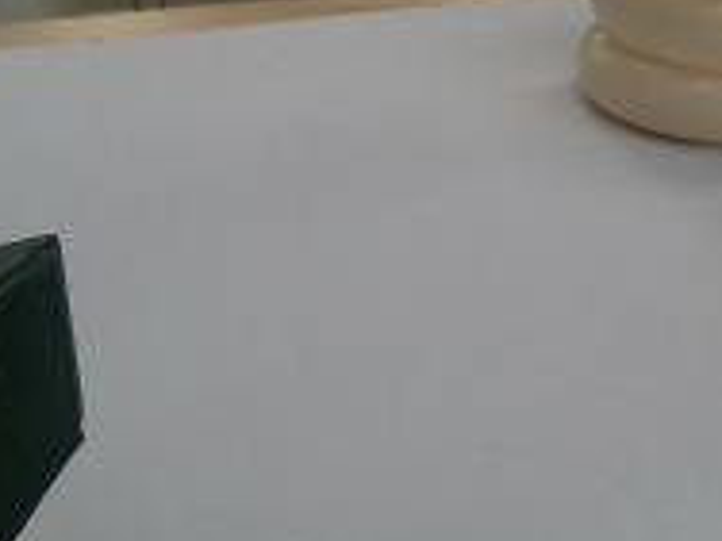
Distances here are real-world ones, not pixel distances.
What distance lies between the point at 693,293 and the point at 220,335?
14.9 centimetres

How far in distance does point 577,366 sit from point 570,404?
0.054ft

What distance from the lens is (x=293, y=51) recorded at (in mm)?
425

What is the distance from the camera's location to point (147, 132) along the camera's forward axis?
33.8 cm

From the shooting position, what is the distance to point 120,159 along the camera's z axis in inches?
12.52

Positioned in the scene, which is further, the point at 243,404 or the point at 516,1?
the point at 516,1

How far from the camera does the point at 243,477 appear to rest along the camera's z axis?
19.4 centimetres

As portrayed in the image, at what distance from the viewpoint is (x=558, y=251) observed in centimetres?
28.0

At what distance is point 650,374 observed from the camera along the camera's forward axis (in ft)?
0.756

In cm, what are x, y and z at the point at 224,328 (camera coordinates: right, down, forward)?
(-3.8, 1.6, 23.8)

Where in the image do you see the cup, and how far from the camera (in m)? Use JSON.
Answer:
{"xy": [712, 5], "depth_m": 0.323}

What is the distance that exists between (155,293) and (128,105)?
5.41 inches

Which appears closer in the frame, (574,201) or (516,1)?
(574,201)

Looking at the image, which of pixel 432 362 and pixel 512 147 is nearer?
pixel 432 362

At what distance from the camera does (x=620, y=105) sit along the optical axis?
1.184ft

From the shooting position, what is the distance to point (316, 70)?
40.3 centimetres

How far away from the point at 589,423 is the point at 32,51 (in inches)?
12.65

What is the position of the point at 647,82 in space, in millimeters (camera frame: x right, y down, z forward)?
(122, -80, 349)
